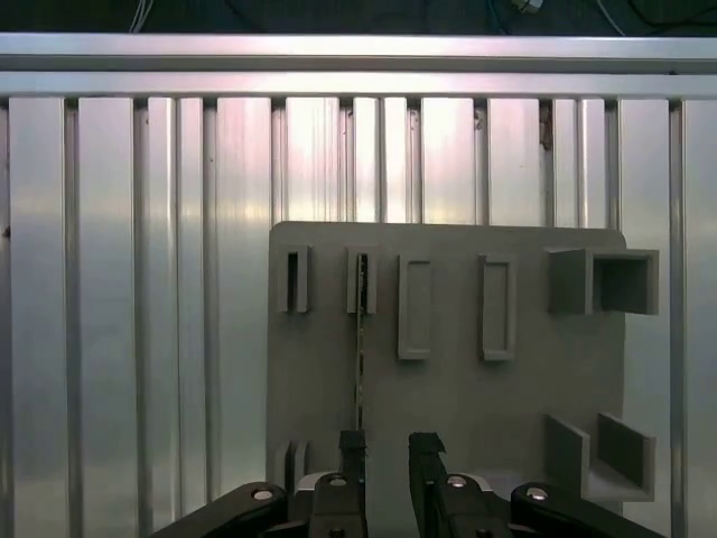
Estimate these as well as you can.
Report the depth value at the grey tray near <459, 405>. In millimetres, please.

252 millimeters

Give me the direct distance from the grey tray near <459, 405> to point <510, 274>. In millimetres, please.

79 millimeters

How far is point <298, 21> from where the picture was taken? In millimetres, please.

1075 millimeters

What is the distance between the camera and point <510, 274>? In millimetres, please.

244 millimeters

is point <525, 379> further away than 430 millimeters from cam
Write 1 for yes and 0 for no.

0

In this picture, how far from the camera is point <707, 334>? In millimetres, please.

264 millimeters

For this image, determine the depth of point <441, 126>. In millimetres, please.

260 millimeters

